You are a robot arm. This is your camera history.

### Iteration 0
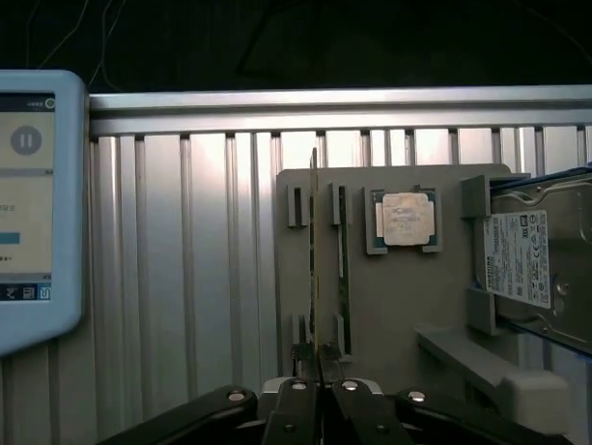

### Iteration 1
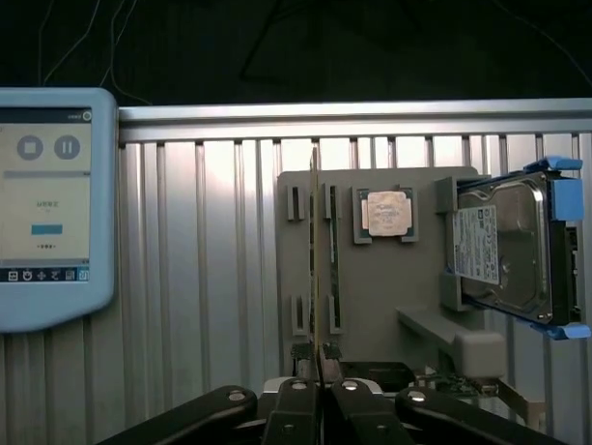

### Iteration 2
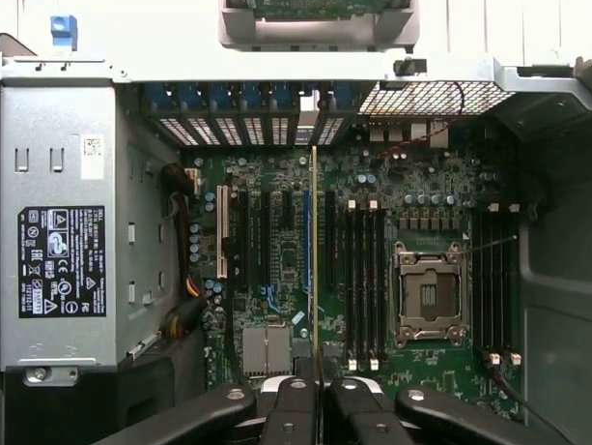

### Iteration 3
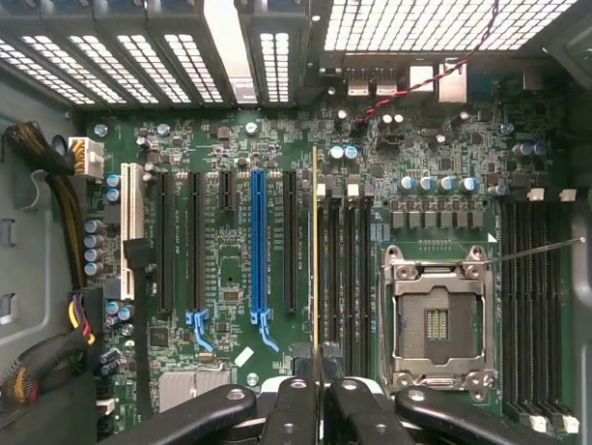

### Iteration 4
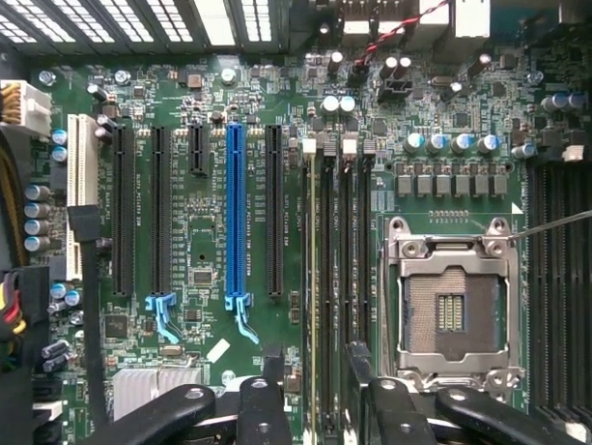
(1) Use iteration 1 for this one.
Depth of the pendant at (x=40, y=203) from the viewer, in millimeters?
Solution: 350
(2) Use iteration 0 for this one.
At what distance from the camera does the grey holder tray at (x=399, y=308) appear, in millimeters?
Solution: 329
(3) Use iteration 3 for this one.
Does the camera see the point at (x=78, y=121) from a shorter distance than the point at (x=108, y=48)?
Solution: no
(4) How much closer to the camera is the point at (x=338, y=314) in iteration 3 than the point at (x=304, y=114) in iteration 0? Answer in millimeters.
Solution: 95
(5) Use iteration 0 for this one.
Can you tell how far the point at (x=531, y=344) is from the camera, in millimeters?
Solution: 342
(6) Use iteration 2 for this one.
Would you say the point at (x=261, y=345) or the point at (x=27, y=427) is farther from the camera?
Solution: point at (x=261, y=345)
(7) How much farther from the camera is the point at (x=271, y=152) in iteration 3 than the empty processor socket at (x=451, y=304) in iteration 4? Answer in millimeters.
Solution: 46
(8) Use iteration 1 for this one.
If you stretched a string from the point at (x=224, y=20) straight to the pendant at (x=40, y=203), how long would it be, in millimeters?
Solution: 1094
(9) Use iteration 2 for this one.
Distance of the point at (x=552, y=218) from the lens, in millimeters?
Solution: 338
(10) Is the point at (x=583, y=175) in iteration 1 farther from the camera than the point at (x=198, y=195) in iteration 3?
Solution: yes
